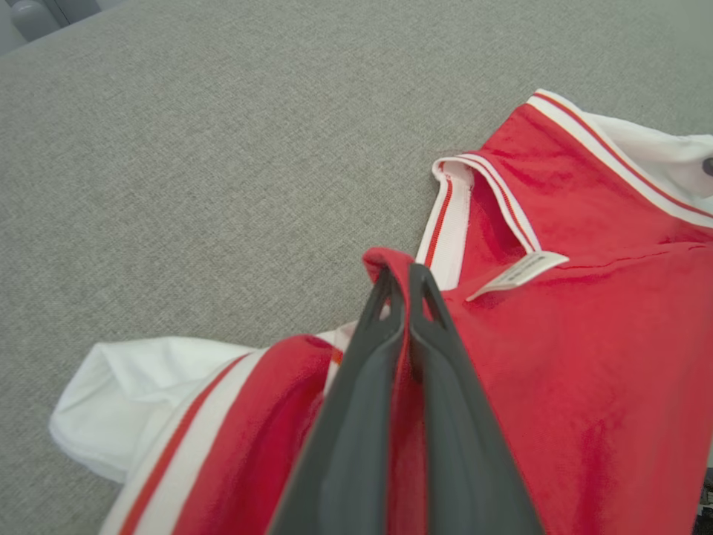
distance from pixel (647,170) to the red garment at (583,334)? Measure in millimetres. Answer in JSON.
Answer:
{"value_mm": 127}
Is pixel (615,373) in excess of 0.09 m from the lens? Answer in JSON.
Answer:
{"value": true}
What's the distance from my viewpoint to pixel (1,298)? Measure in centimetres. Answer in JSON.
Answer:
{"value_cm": 15.6}
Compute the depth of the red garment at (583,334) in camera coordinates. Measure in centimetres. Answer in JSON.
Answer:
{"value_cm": 15.2}
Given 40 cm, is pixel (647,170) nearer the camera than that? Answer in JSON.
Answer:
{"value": true}
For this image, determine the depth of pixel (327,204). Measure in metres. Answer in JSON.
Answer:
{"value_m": 0.180}
